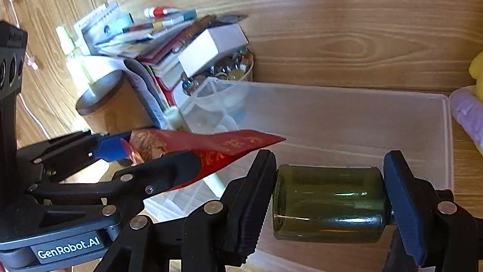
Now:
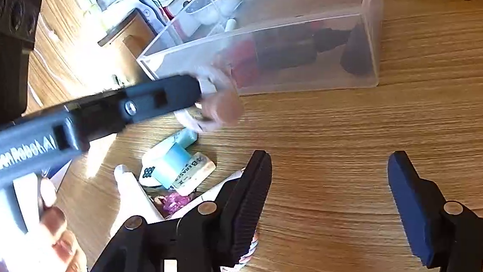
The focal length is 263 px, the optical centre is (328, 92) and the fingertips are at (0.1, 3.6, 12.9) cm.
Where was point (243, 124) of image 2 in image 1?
out of view
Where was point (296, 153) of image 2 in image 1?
out of view
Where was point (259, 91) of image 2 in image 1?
[277, 270]
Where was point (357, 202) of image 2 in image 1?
out of view
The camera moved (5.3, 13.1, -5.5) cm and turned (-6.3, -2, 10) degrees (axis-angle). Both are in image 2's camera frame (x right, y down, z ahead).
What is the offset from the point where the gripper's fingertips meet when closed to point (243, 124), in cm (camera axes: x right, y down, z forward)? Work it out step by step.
In image 1: out of view, so can't triangulate
Depth by eye ≈ 23.0 cm
Right of the camera ≈ -7.7 cm
Down from the camera ≈ 3.0 cm
From the fingertips = (right, down, depth) − fingertips = (-7.7, 3.0, 23.0) − (0.1, 3.6, 12.9) = (-7.8, -0.6, 10.1) cm
If I closed now, would that point be between the fingertips? no
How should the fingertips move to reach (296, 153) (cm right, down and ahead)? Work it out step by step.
In image 1: out of view, so can't triangulate
Depth by eye ≈ 19.0 cm
Right of the camera ≈ -2.4 cm
Down from the camera ≈ 4.6 cm
From the fingertips = (right, down, depth) − fingertips = (-2.4, 4.6, 19.0) − (0.1, 3.6, 12.9) = (-2.5, 1.0, 6.1) cm
If I closed now, would that point be between the fingertips? no
